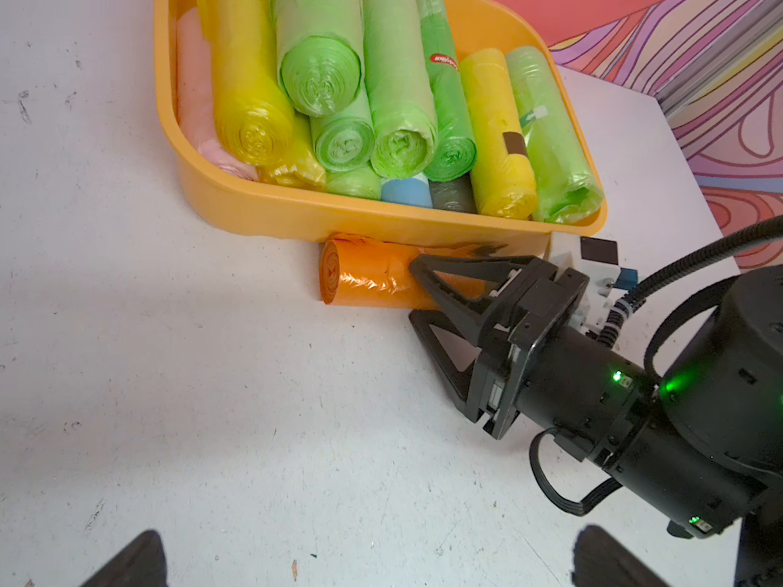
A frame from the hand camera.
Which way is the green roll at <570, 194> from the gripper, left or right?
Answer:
Right for the green roll at <570, 194>.
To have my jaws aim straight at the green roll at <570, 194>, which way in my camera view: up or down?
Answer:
Up, in its own frame.
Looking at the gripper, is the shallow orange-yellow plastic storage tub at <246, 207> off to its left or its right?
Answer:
The shallow orange-yellow plastic storage tub? left.
